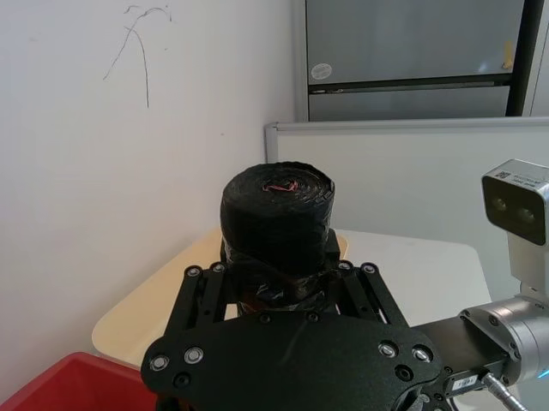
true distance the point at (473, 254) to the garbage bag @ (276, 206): 767 mm
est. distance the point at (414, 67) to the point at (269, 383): 1200 mm
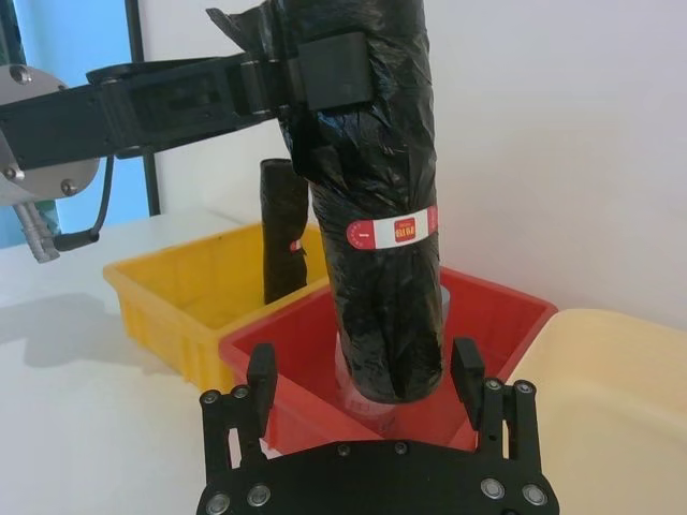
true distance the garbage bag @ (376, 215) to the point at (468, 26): 366 mm
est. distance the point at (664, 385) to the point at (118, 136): 416 mm
